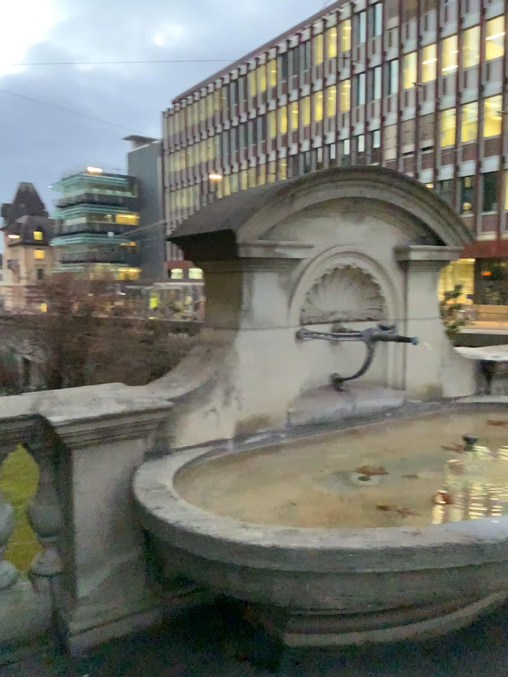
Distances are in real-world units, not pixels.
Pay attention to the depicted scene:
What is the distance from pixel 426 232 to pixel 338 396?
3.83 feet

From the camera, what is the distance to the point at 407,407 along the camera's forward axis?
3.63 m

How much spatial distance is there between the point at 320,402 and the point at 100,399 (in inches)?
51.6

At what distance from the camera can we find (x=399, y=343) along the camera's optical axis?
3.56 meters

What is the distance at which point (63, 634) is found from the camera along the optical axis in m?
2.43

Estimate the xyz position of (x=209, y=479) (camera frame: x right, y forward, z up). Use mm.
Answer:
(-219, 2812, -736)

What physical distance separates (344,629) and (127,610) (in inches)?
38.4

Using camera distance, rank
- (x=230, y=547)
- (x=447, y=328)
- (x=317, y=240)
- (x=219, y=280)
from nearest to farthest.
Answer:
(x=230, y=547)
(x=219, y=280)
(x=317, y=240)
(x=447, y=328)

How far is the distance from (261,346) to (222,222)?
2.25 ft

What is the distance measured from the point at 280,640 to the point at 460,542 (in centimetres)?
110

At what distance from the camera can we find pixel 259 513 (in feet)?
9.86

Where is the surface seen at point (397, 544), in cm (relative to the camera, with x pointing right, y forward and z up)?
(46, 179, -68)

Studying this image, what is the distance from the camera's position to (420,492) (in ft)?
12.3

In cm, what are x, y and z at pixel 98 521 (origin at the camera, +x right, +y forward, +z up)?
(-67, 245, -83)

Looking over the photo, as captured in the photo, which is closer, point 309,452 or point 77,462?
point 77,462

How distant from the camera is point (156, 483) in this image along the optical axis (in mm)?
2197

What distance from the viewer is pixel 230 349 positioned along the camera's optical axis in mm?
2863

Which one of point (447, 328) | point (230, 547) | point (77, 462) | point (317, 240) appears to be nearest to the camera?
point (230, 547)

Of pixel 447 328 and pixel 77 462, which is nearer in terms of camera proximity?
pixel 77 462

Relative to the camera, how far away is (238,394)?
289 centimetres

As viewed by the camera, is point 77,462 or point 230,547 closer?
point 230,547

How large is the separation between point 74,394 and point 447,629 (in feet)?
6.48

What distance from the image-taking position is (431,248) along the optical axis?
3559 millimetres
